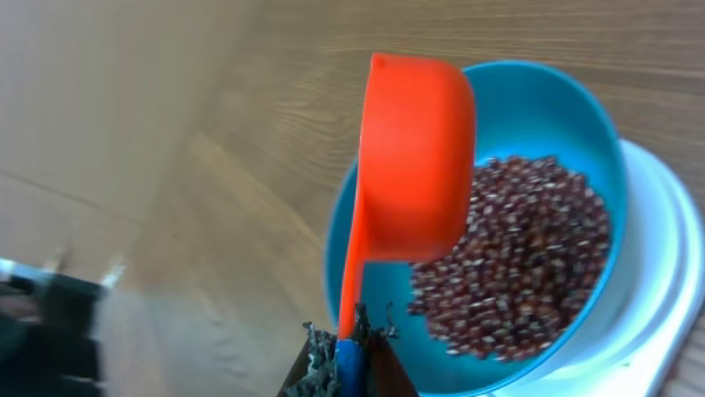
If you stretched a string from point [28, 221] straight to point [287, 73], how long would it be? Answer: 58.2 cm
How far from the camera would you say point [0, 69] is? Answer: 74.0 cm
Any idea how far point [36, 65] is from point [59, 98]? Answer: 6.2 cm
